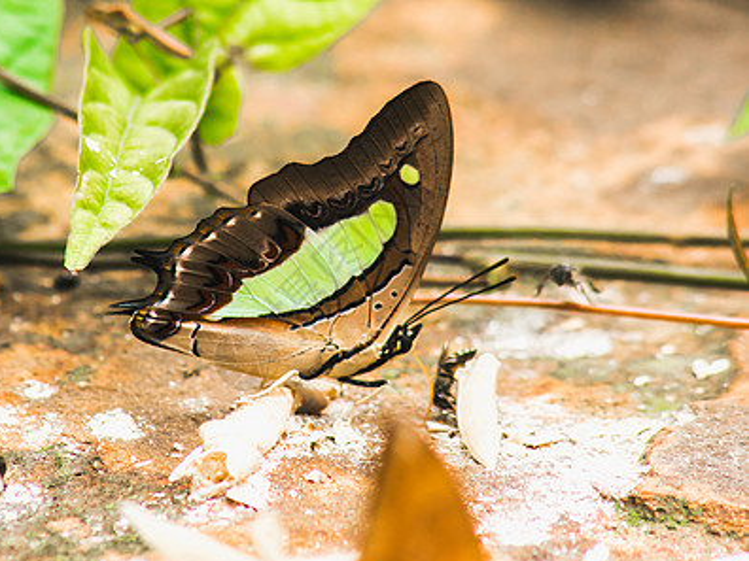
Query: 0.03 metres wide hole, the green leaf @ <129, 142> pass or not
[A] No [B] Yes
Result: B
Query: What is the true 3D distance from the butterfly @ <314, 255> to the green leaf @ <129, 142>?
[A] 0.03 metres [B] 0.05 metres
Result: A
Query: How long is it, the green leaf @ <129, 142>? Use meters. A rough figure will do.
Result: 0.04 metres
